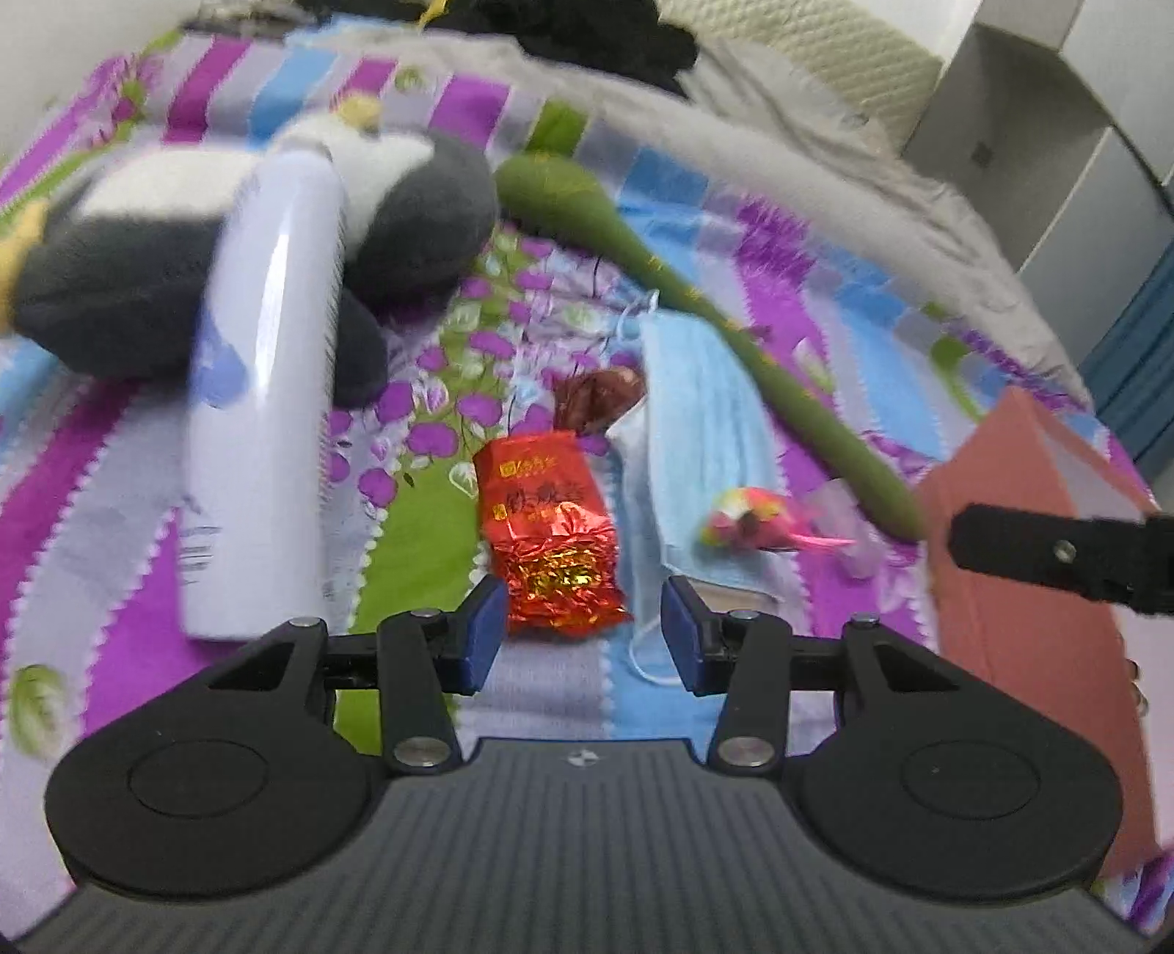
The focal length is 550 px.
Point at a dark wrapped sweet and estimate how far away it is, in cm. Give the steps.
Pixel: (599, 397)
Opposite edges: (554, 408), (644, 396)
Span in the image = √((644 - 554)² + (408 - 396)²) = 91 px
True span ≈ 4.9 cm
Depth = focal length · true span / span in the image = 550 · 4.9 / 91 = 29.6 cm
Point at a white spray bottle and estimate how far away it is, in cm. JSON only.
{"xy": [257, 412], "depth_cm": 16.4}
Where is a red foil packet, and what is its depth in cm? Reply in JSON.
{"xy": [551, 544], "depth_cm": 22.9}
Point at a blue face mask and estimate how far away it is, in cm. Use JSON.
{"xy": [705, 441], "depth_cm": 27.6}
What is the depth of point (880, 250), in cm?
51.8
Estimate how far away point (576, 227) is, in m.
0.406
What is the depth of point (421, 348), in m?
0.292
